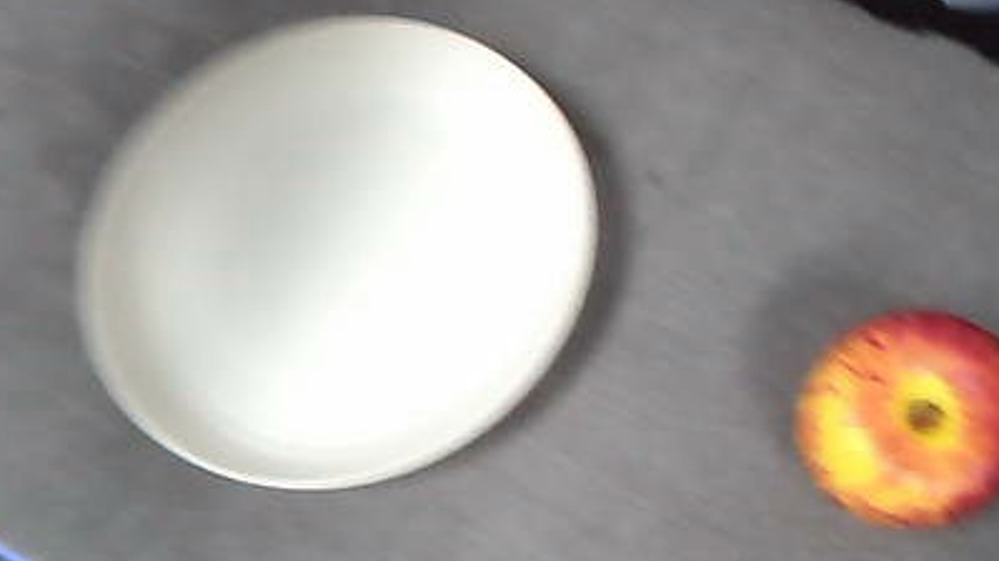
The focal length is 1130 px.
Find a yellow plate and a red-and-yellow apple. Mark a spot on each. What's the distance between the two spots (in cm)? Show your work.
Yellow plate: pixel (341, 249), depth ~ 46.2 cm
Red-and-yellow apple: pixel (917, 419), depth ~ 35.1 cm
Difference across the image ~ 21.1 cm
Depth difference = 46.2 - 35.1 = 11.1 cm
Straight-line distance = sqrt(difference across the image**2 + depth difference**2) = sqrt(21.1**2 + 11.1**2) = 23.8 cm
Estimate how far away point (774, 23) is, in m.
0.469
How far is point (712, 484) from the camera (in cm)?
41.4
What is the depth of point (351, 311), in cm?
45.3
